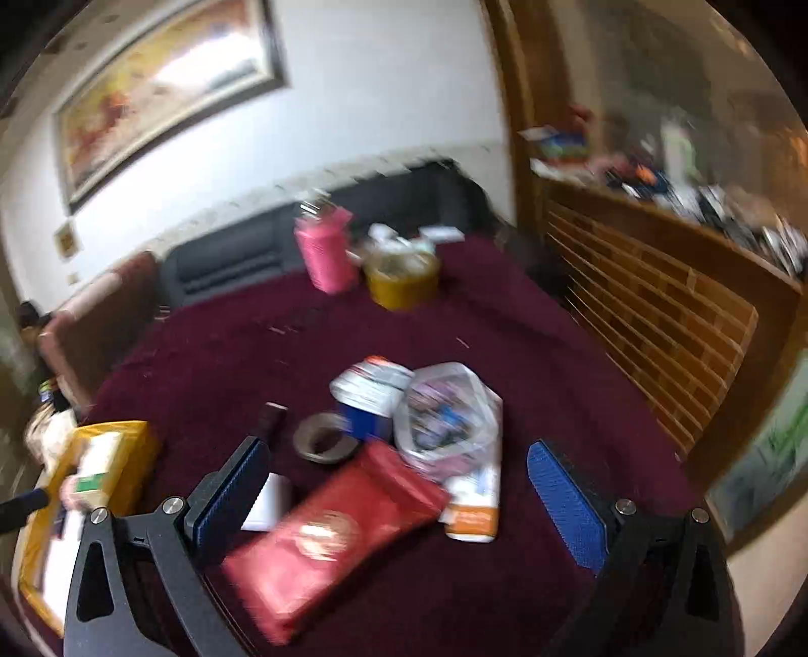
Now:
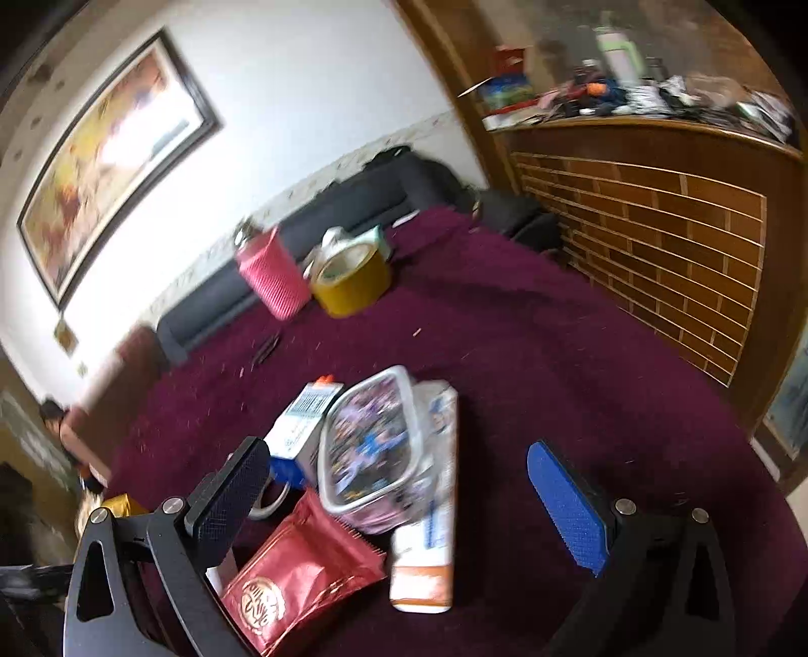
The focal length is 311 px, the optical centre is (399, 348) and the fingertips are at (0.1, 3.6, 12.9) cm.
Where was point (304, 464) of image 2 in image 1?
[382, 420]
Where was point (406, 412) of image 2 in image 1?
[479, 399]
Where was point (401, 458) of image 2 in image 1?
[474, 430]
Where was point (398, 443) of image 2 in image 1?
[472, 419]
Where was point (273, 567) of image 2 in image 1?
[343, 502]
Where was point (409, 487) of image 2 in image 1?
[478, 449]
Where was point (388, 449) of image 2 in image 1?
[463, 421]
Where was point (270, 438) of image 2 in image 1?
[344, 394]
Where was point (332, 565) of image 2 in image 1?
[400, 503]
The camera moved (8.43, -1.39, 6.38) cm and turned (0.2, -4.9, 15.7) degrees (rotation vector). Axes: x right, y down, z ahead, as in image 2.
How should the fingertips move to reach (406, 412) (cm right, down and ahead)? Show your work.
Match in image 1: (479, 399)
Lens distortion: small
Without the rotation = (479, 399) rotated by (-0.2, 4.9, -15.7) degrees = (519, 374)
Shift in x = 519 - 406 = 113 px
Pixels from centre = 519 - 399 = 120 px
Depth = (focal length × move right - pixels from centre × move ahead) / shift = (311 × 8.43 - 120 × 6.38) / 113 = (2621.73 - 765.6) / 113 = 1856.13 / 113 = 16.4 cm
Right of the camera = (x - centre x) × depth / focal length = (406 - 399) × 16.4 / 311 = 0.4 cm
Down from the camera = (y - centre y) × depth / focal length = (412 - 348) × 16.4 / 311 = 3.4 cm
From the fingertips = (right, down, depth) - fingertips = (0.4, 3.4, 16.4) - (0.1, 3.6, 12.9) = (0.3, -0.2, 3.5) cm
Between the fingers? no
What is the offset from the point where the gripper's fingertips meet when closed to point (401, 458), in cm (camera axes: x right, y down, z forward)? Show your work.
Match in image 1: (474, 430)
Lens distortion: small
Without the rotation = (474, 430) rotated by (-0.2, 4.9, -15.7) degrees = (523, 406)
Shift in x = 523 - 401 = 122 px
Pixels from centre = 523 - 399 = 124 px
Depth = (focal length × move right - pixels from centre × move ahead) / shift = (311 × 8.43 - 124 × 6.38) / 122 = (2621.73 - 791.12) / 122 = 1830.61 / 122 = 15.0 cm
Right of the camera ≈ 0.1 cm
Down from the camera ≈ 5.5 cm
From the fingertips = (right, down, depth) - fingertips = (0.1, 5.5, 15.0) - (0.1, 3.6, 12.9) = (0.0, 1.9, 2.1) cm
Between the fingers? no
